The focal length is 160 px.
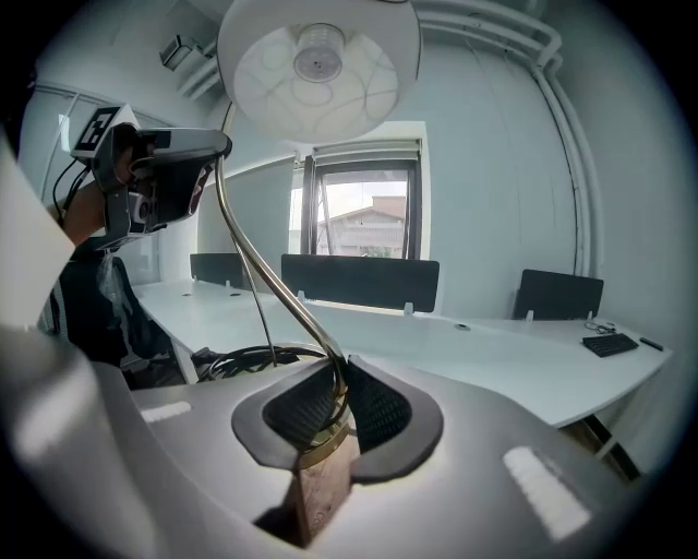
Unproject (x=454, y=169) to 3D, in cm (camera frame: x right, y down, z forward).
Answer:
(52.8, -53.7, 65.4)

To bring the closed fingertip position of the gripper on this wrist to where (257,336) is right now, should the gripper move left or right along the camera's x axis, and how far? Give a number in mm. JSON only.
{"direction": "left", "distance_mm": 286}

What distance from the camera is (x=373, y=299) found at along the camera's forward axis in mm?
765

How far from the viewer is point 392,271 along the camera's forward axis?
72.5cm

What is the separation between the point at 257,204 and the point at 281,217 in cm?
26.5

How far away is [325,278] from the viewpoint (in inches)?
32.09

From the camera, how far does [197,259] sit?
3.715 feet

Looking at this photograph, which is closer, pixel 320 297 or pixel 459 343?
pixel 459 343

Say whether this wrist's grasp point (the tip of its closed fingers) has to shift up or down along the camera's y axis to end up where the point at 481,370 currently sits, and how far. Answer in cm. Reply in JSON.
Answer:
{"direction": "down", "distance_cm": 19.1}

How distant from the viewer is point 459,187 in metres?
0.662

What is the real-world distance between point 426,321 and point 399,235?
0.619m

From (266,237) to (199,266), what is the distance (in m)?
0.731

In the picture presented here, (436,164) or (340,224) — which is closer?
(436,164)

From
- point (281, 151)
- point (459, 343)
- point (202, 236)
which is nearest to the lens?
point (459, 343)

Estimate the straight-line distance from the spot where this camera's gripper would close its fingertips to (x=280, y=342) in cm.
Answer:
43.7

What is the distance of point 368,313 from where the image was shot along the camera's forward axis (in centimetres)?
73.9

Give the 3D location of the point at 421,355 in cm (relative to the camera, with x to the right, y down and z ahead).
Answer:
(20.8, 22.3, 42.1)

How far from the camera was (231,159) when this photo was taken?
0.957 meters

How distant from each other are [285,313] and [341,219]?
0.757 metres

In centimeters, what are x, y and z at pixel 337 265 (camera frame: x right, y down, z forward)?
(-5.3, -5.5, 78.8)

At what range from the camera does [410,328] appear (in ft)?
1.957

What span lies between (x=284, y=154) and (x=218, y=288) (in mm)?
1079

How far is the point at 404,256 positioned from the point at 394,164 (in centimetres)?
63.1

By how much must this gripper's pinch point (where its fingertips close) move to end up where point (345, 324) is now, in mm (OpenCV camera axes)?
(-6, 131, 514)

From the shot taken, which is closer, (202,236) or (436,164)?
(436,164)

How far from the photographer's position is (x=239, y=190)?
113.2 centimetres

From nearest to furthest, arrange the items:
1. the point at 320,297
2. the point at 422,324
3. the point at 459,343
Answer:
the point at 459,343 → the point at 422,324 → the point at 320,297
